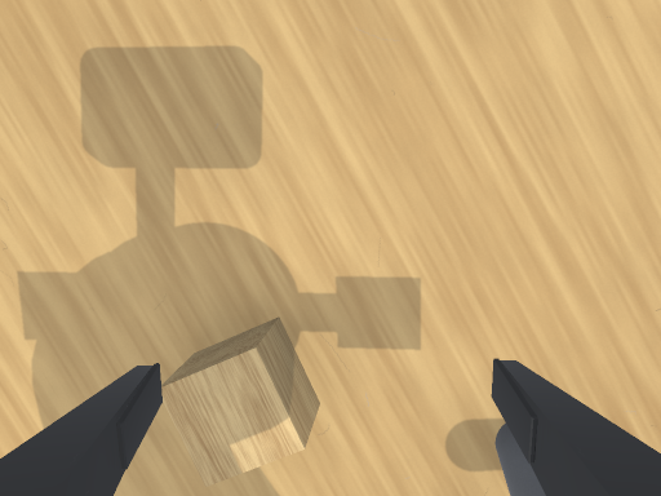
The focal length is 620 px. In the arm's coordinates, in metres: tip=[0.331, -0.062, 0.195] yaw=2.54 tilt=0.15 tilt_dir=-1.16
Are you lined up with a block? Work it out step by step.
Block: pixel (242, 402)
Going straight down, the gripper lands at: (356, 293)
Error right in the image: about -0.042 m
Error up in the image: about -0.034 m
Image right, in the arm's axes = (cos(yaw), sin(yaw)) = (cos(2.54), sin(2.54)) = (-0.824, 0.566)
Image up, in the arm's axes = (-sin(yaw), cos(yaw)) = (-0.566, -0.824)
Move = error right * image right + error up * image up = -0.042 * (-0.824, 0.566) + (-0.034) * (-0.566, -0.824) = (0.054, 0.004) m
New position = tip + move = (0.331, -0.062) + (0.054, 0.004) = (0.385, -0.058) m
Distance to move = sqrt(0.054^2 + 0.004^2) = 0.054 m
Lined up (within 0.02 m)? 0.054 >= 0.02, so no
